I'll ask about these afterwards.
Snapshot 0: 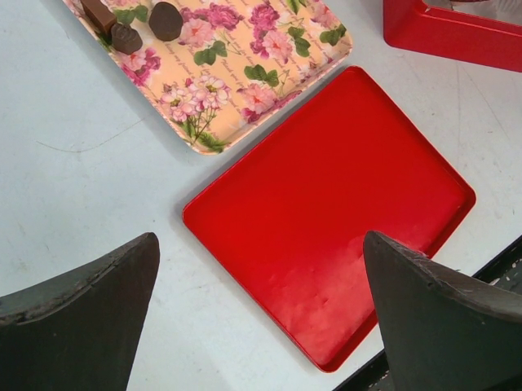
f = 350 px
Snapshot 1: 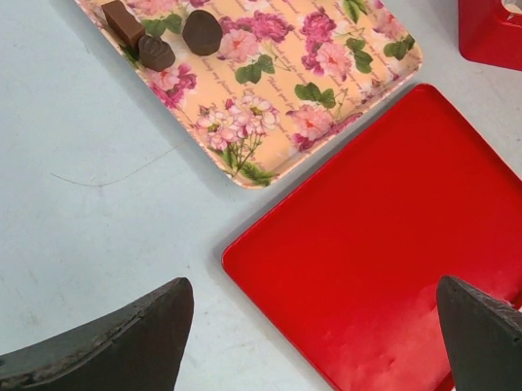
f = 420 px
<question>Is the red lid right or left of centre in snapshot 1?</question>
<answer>right</answer>
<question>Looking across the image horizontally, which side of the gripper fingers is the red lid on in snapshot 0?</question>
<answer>right</answer>
